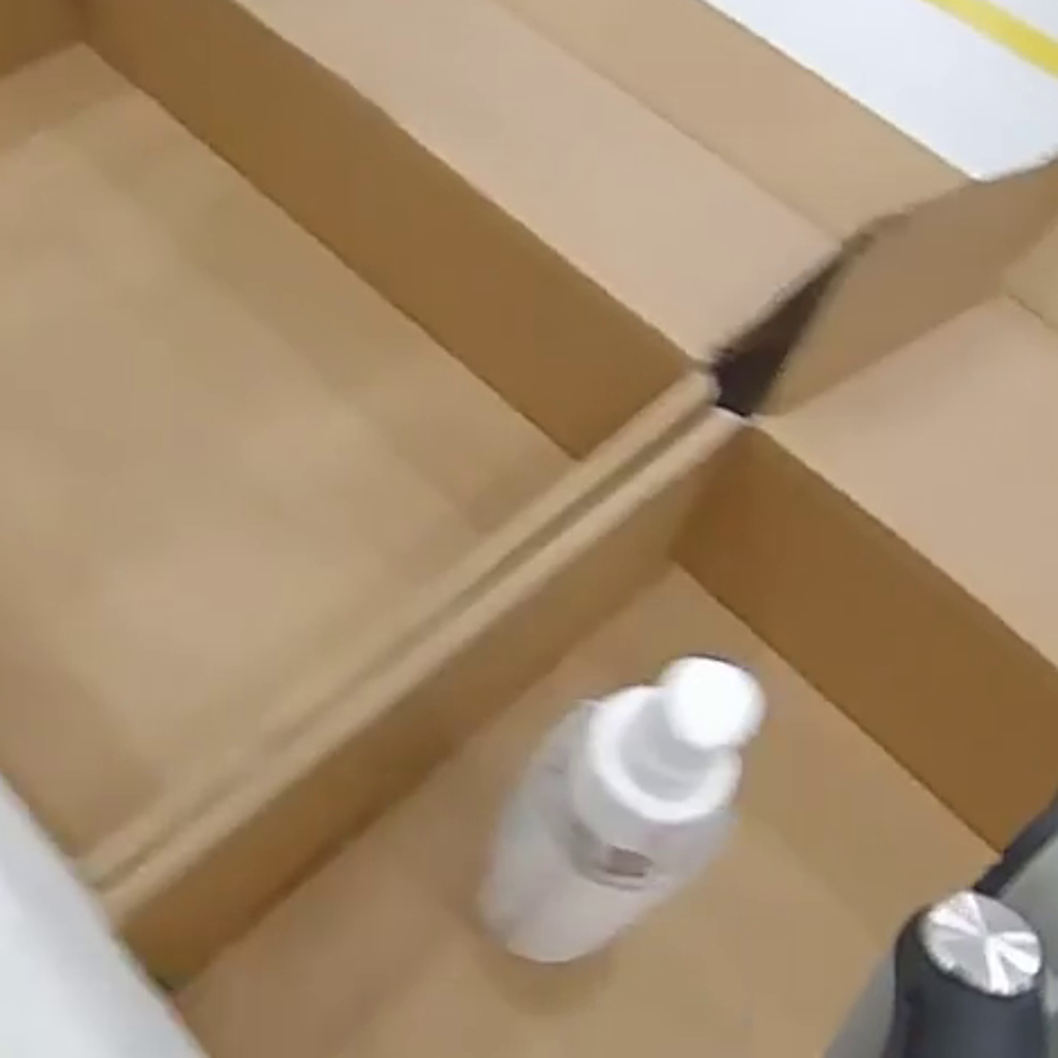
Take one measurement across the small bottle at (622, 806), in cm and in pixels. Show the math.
Real size ≈ 3.8 cm
Edge pixels: (542, 751), (703, 862)
Apparent size = √((703 − 542)² + (862 − 751)²) = 196 px
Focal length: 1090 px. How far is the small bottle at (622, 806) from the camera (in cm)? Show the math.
Depth = focal length × real size / apparent size = 1090 × 3.8 / 196 = 21.1 cm
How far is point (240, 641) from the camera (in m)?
0.32
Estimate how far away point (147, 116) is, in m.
0.43
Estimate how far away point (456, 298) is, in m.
0.36
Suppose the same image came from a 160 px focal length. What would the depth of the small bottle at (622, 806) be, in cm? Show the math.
Depth = focal length × real size / apparent size = 160 × 3.8 / 196 = 3.1 cm
